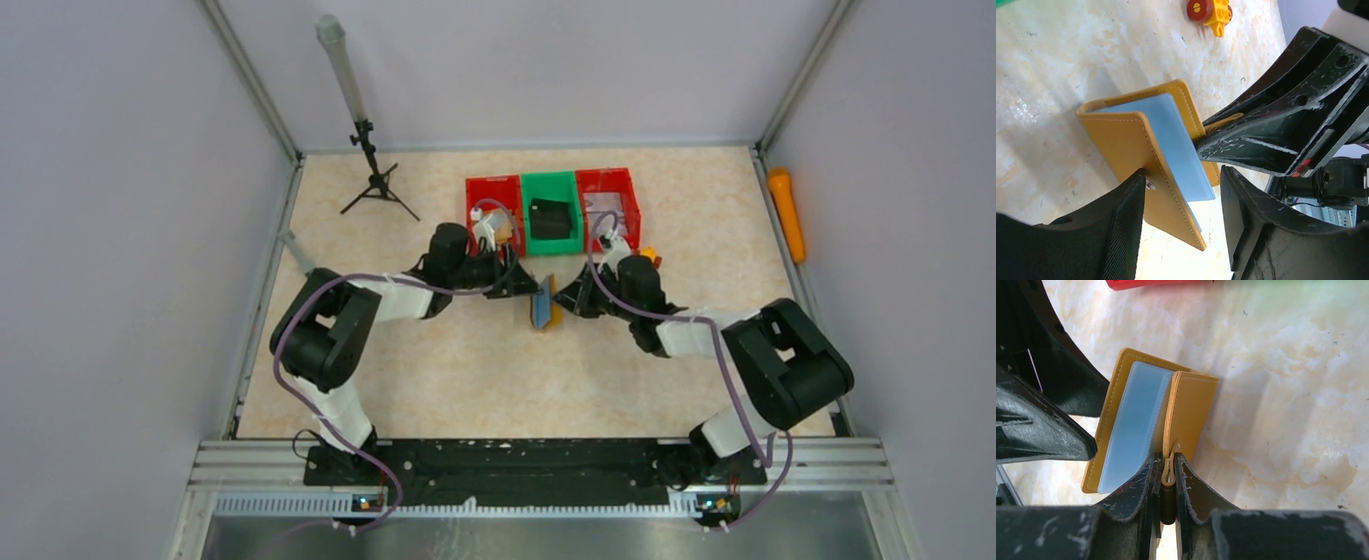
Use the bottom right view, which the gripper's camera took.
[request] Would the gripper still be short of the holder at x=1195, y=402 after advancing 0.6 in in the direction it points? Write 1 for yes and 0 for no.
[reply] 1
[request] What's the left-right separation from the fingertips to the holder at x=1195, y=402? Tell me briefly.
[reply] About 0.7 in to the right.
